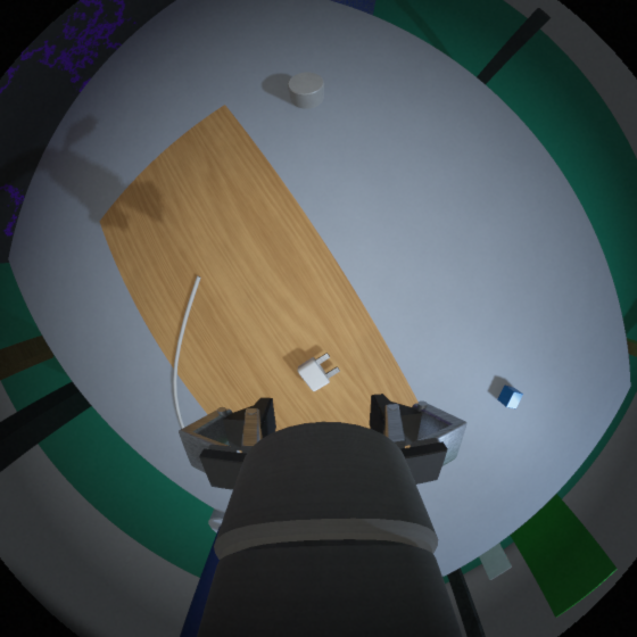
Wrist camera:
Getting the TCP in line with point column 286, row 87 takes 5 cm to the left and 34 cm up.
Aiming the tool tip at the block without moving forward requires 29 cm to the right and 10 cm down.
Pointing the fingers straight at point column 203, row 215 calls for a shift of 15 cm to the left and 15 cm up.
The horizontal offset in the image from the tool tip to point column 398, row 336 is 10 cm to the right.
The charger is located 17 cm from the end effector's fingertips.
The approach-axis offset between the TCP and the block is 14 cm.
